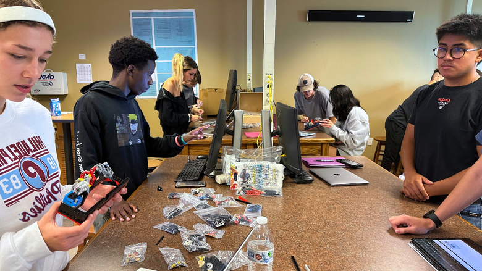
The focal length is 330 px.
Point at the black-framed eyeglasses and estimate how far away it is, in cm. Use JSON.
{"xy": [453, 52], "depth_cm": 117.5}
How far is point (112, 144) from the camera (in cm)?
126.1
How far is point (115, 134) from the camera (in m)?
1.27
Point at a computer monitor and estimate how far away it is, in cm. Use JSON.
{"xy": [290, 142], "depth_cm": 131.2}
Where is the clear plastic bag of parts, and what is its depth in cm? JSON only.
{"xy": [248, 156], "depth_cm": 133.7}
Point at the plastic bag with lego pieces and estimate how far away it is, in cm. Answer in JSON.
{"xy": [257, 178], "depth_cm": 125.4}
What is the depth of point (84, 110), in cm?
120.0
